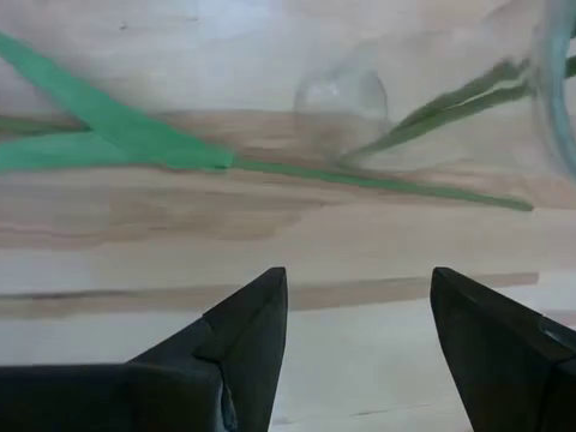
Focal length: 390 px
Find the real distance, not the image one, between pixel (129,39) and pixel (469,109). In inches, please.
Around 7.1 inches.
Tell me which of pixel (39,71) and pixel (544,240) sits nearer to the lens.
Pixel (39,71).
does pixel (144,185) exceed 10 inches in distance from the camera
Reply YES or NO.
NO.
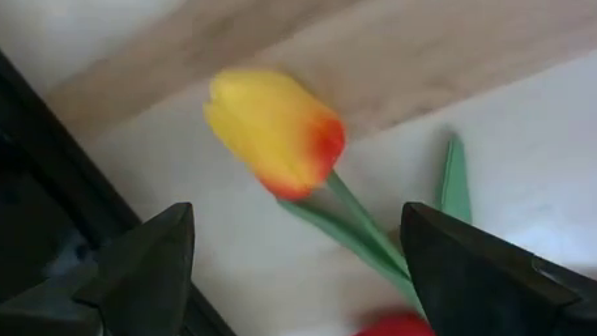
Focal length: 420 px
Find the real distance, not the image one, between pixel (344,101) and pixel (286,9). In inches, please.
Around 1.5 inches.
Tell me which of pixel (21,242) and pixel (209,191) sits nearer to the lens.
Pixel (21,242).
does pixel (24,145) exceed 3.8 inches in distance from the camera
Reply YES or NO.
YES.
